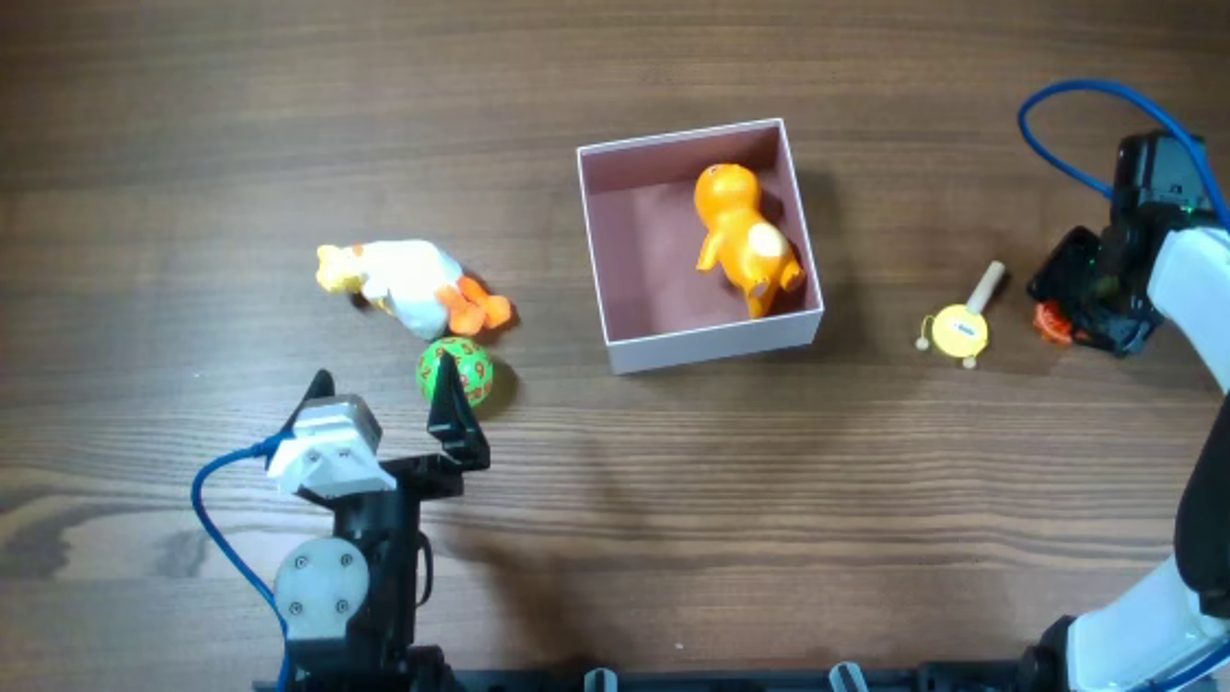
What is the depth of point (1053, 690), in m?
0.702
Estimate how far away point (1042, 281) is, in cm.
84.3
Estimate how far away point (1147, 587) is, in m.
0.598
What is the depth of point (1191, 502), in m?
0.516
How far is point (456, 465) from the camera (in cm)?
73.4
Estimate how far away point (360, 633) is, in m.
0.604
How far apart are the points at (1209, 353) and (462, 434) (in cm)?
47.9
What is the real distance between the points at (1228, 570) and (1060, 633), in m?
0.258
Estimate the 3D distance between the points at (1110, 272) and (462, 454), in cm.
48.0
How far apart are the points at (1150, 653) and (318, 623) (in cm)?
48.7
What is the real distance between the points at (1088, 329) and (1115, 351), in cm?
3.2
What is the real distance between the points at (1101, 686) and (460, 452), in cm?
45.9
